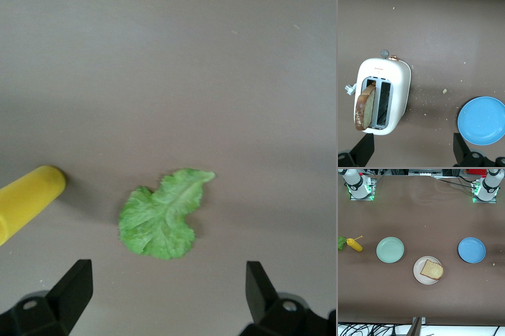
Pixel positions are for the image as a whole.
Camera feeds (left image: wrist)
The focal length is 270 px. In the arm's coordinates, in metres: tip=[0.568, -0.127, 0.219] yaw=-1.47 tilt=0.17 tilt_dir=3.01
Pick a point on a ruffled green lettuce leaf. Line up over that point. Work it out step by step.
Ruffled green lettuce leaf: pixel (161, 215)
Going straight down, the gripper lands at: (186, 167)
Error right in the image ≈ -0.035 m
Error up in the image ≈ -0.068 m
Image right, in the arm's axes = (cos(yaw), sin(yaw)) = (cos(-1.47), sin(-1.47)) = (0.101, -0.995)
Image up, in the arm's axes = (-sin(yaw), cos(yaw)) = (0.995, 0.101)
Move = error right × image right + error up × image up = -0.035 × (0.101, -0.995) + (-0.068) × (0.995, 0.101) = (-0.071, 0.028) m
Goal = tip + move = (0.568, -0.127) + (-0.071, 0.028) = (0.497, -0.099) m
Length of the move = √((-0.071)² + 0.028²) = 0.076 m
Lined up before moving (within 0.02 m)? 0.076 ≥ 0.02, so no
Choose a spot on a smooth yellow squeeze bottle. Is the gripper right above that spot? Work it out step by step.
Smooth yellow squeeze bottle: pixel (9, 207)
Going straight down, the gripper lands at: (186, 167)
Error right in the image ≈ -0.178 m
Error up in the image ≈ -0.011 m
Image right, in the arm's axes = (cos(yaw), sin(yaw)) = (cos(-1.47), sin(-1.47)) = (0.101, -0.995)
Image up, in the arm's axes = (-sin(yaw), cos(yaw)) = (0.995, 0.101)
Move = error right × image right + error up × image up = -0.178 × (0.101, -0.995) + (-0.011) × (0.995, 0.101) = (-0.029, 0.176) m
Goal = tip + move = (0.568, -0.127) + (-0.029, 0.176) = (0.539, 0.049) m
Length of the move = √((-0.029)² + 0.176²) = 0.178 m
Lined up (within 0.02 m)? 0.178 ≥ 0.02, so no
